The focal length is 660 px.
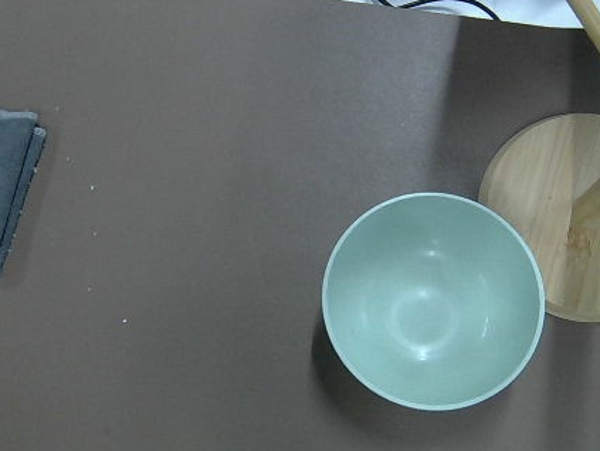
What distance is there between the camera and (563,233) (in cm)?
44.1

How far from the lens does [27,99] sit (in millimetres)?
512

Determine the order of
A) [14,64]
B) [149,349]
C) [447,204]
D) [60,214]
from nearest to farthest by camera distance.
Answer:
1. [447,204]
2. [149,349]
3. [60,214]
4. [14,64]

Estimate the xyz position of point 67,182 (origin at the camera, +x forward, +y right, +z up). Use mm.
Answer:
(491, -168, 31)

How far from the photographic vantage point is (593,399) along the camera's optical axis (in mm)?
418

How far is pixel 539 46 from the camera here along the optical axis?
0.495m

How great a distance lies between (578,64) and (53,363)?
435mm

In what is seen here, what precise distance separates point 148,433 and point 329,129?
0.248 metres

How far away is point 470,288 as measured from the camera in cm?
42.8

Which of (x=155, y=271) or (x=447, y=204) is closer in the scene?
(x=447, y=204)

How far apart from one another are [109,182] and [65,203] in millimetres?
35

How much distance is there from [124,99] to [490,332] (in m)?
0.315

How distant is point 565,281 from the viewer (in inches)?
17.02

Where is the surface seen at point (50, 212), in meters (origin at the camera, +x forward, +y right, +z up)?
(0.485, -0.179, 0.009)

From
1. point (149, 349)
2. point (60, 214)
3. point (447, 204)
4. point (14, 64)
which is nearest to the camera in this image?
point (447, 204)

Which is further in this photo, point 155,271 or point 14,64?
point 14,64

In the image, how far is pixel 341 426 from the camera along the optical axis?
16.77 inches

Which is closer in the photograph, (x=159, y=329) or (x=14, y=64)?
(x=159, y=329)

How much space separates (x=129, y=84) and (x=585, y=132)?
0.336m

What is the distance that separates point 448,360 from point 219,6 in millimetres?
320

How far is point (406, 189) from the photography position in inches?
18.52

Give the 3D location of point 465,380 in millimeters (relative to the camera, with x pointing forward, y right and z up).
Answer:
(397, 103, -96)

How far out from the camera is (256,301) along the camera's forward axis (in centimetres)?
45.5
